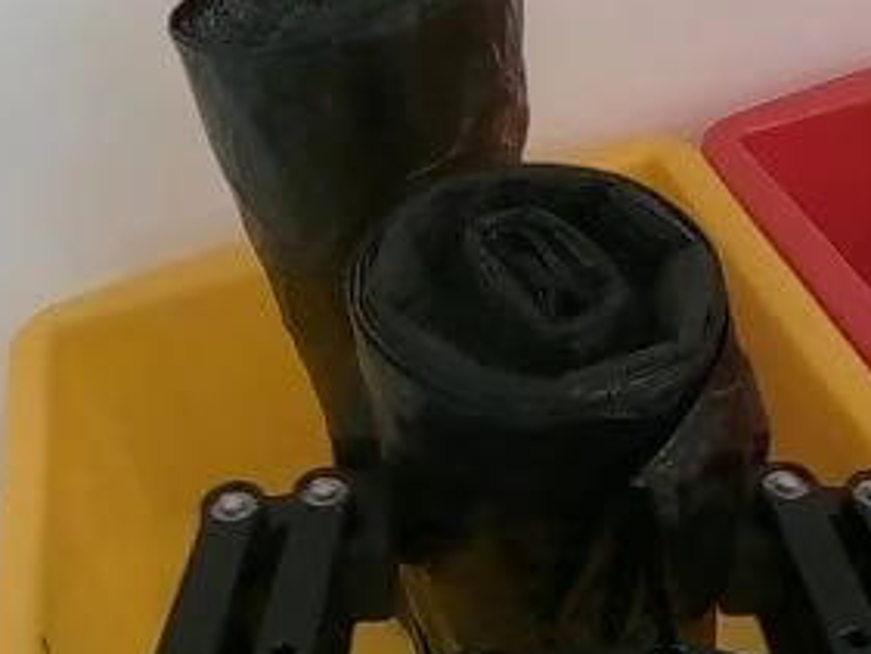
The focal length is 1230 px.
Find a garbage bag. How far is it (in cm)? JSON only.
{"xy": [354, 79], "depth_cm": 19.8}
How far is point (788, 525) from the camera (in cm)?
15.1
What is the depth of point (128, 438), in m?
0.334
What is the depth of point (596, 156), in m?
0.348
